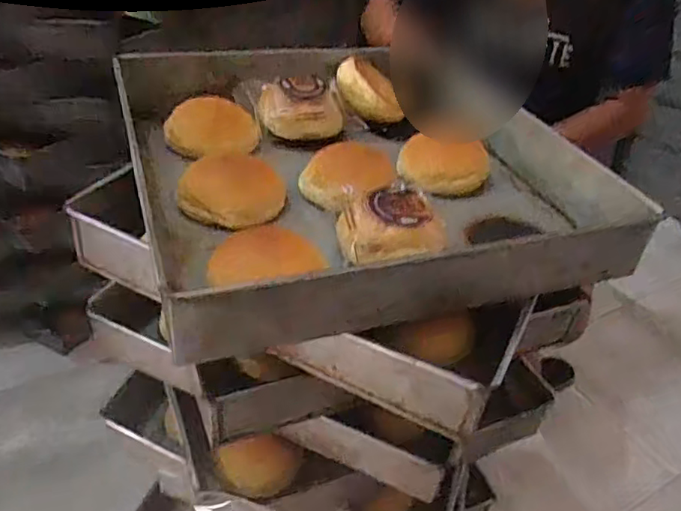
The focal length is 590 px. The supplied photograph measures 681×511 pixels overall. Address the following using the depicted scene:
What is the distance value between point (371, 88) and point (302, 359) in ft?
1.14

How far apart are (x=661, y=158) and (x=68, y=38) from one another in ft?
5.38

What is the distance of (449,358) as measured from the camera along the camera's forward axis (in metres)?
0.49

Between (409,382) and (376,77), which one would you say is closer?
(409,382)

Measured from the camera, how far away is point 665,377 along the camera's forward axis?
1.41 meters

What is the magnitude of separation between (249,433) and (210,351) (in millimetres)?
250

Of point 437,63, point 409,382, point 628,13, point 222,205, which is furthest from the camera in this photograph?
point 628,13

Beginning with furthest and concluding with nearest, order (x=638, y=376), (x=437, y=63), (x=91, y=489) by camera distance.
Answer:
(x=638, y=376), (x=91, y=489), (x=437, y=63)

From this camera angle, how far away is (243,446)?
2.004 ft

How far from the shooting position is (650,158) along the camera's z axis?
1833 mm

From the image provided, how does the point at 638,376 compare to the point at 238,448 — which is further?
the point at 638,376

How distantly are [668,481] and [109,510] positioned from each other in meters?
1.08

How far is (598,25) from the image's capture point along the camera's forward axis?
960mm

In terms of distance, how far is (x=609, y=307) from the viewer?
149.9cm

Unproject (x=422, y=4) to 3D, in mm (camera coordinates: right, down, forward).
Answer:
(121, -367, 865)

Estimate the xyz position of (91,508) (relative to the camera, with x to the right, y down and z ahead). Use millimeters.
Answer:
(-432, 438, 1030)

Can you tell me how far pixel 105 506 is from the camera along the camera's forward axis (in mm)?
1037

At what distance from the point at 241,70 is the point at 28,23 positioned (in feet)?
1.83

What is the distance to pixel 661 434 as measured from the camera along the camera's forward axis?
122.7cm

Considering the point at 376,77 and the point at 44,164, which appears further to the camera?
the point at 44,164

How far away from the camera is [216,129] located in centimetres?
60.5

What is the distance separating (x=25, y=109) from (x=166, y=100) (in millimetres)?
543

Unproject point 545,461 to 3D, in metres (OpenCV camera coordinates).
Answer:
(0.385, 0.387, 1.108)
